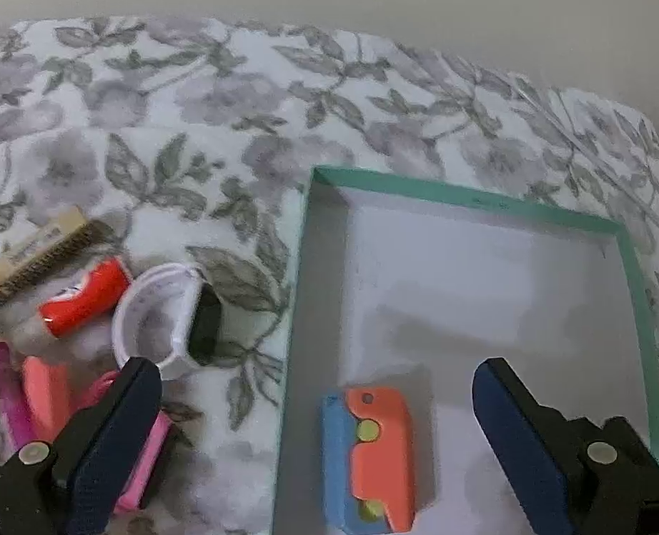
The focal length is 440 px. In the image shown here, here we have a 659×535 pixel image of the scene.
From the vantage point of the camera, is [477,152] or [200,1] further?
[200,1]

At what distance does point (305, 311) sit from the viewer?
8.97 inches

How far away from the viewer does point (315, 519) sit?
0.595ft

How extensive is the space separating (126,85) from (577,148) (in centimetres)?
37.8

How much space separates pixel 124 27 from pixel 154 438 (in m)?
0.335

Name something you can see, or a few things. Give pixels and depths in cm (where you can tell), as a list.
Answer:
- orange tube (83, 300): 19.2 cm
- teal-rimmed white tray (459, 199): 25.7 cm
- gold comb (44, 253): 20.1 cm
- white smartwatch (172, 317)

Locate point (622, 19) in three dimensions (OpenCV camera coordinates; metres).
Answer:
(0.302, -0.245, 0.319)

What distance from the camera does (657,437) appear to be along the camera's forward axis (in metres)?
0.201

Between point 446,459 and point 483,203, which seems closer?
point 446,459

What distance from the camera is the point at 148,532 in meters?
0.167

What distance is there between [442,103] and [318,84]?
0.100m

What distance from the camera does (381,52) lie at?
342 millimetres

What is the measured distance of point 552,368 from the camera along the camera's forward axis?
236 mm

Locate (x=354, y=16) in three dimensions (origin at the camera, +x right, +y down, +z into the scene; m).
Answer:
(0.025, -0.227, 0.352)

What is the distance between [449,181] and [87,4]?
374mm

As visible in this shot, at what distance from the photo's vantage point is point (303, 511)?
0.182 m

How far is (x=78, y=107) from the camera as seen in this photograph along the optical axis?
26.9 cm
